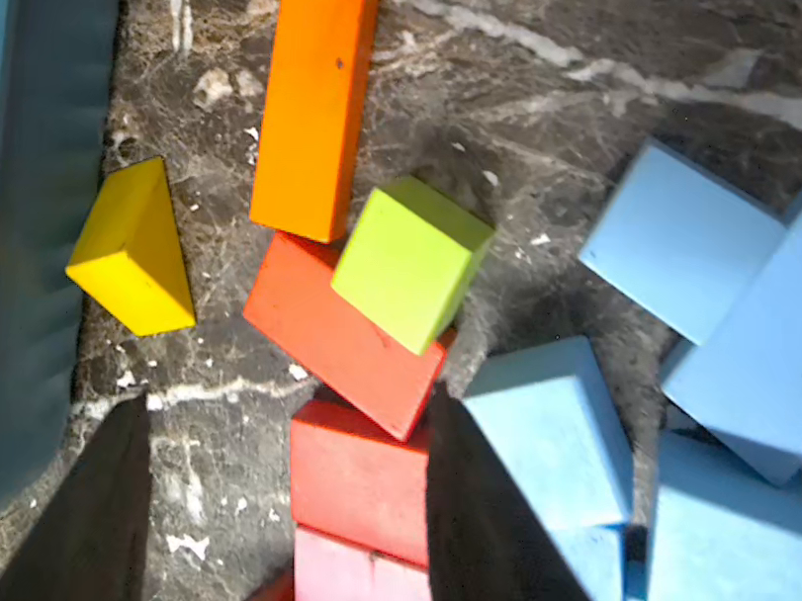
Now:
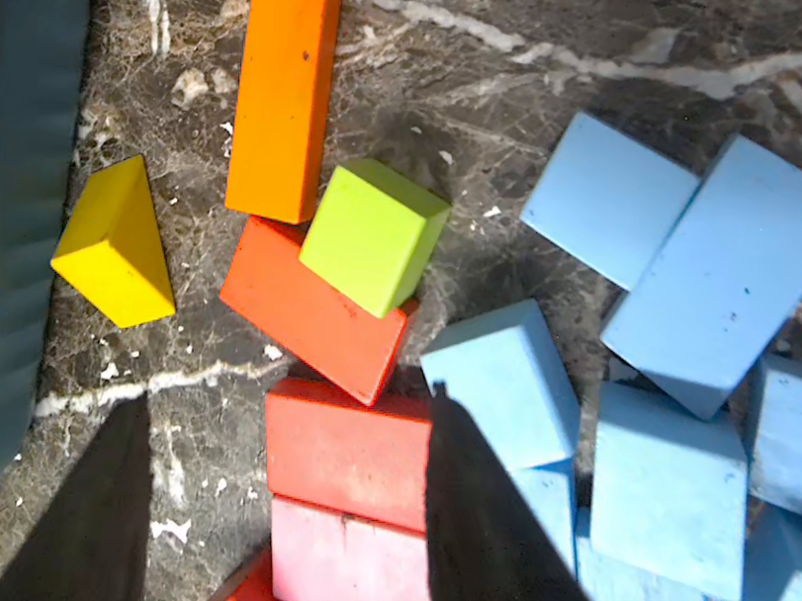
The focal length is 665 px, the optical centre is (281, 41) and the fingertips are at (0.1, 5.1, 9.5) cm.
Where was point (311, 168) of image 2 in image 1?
[343, 183]
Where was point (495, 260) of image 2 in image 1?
[543, 292]
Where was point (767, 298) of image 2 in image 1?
out of view
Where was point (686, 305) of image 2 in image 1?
[763, 362]
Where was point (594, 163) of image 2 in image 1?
[664, 199]
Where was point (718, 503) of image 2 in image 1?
[796, 586]
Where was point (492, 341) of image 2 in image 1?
[543, 390]
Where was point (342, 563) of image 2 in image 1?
out of view
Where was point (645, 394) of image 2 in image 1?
[707, 450]
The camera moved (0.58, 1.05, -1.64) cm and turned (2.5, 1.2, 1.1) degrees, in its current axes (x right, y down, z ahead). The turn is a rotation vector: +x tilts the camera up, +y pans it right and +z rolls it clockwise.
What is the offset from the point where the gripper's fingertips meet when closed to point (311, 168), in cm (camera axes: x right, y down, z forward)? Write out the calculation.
In image 1: (343, 183)
Lens distortion: small
With the camera's turn undone = (343, 183) rotated by (-2.5, -1.2, -1.1) degrees = (333, 212)
Parallax in y = 212 - 168 = 44 px
Pixels from centre = 212 - 41 = 171 px
Depth = (focal length × move down - pixels from centre × move ahead) / parallax = (665 × 1.05 - 171 × (-1.64)) / 44 = (698.25 - (-280.44)) / 44 = 978.69 / 44 = 22.2 cm
Right of the camera ≈ 1.0 cm
Down from the camera ≈ 3.9 cm
Offset = (right, down, depth) - fingertips = (1.0, 3.9, 22.2) - (0.1, 5.1, 9.5) = (0.9, -1.2, 12.7) cm
Between the fingers? no
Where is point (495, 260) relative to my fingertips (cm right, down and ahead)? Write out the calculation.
In image 1: (543, 292)
Lens distortion: small
With the camera's turn undone = (543, 292) rotated by (-2.5, -1.2, -1.1) degrees = (537, 318)
Parallax in y = 318 - 260 = 58 px
Pixels from centre = 318 - 41 = 277 px
Depth = (focal length × move down - pixels from centre × move ahead) / parallax = (665 × 1.05 - 277 × (-1.64)) / 58 = (698.25 - (-454.28)) / 58 = 1152.53 / 58 = 19.9 cm
Right of the camera ≈ 6.4 cm
Down from the camera ≈ 6.1 cm
Offset = (right, down, depth) - fingertips = (6.4, 6.1, 19.9) - (0.1, 5.1, 9.5) = (6.3, 1.0, 10.4) cm
Between the fingers? no
